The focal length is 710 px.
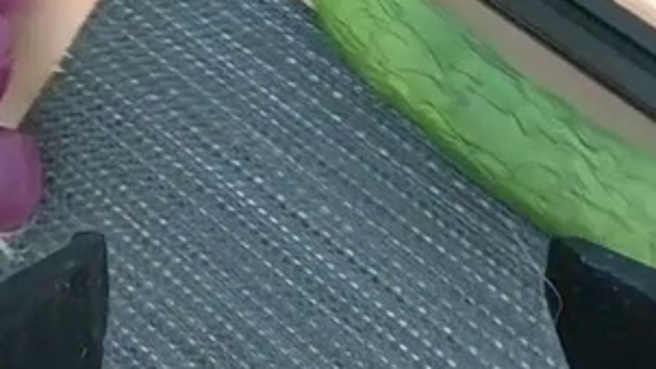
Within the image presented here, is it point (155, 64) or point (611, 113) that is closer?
point (611, 113)

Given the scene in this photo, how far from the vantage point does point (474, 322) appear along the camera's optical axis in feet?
0.842

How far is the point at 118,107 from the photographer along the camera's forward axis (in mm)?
283

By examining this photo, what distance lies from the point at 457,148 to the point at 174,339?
0.452ft

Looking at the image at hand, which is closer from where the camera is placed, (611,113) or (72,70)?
(611,113)

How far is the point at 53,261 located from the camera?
90mm

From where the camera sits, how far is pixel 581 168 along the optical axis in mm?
212

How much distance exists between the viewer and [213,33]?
0.897 ft

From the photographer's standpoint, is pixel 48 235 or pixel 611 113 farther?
pixel 48 235

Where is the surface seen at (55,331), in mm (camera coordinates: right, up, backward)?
(-32, -17, -80)

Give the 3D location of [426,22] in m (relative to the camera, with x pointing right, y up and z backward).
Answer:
(0.031, 0.052, -0.226)

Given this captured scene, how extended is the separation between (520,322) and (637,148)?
7.4cm

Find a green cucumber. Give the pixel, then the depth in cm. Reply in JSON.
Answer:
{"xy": [518, 126], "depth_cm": 21.6}

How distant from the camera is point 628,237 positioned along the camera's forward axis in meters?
0.208

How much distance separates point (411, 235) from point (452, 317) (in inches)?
1.28

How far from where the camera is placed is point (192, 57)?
0.905 feet

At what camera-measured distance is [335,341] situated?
26.7 cm

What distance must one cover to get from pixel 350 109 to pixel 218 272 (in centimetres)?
8.2
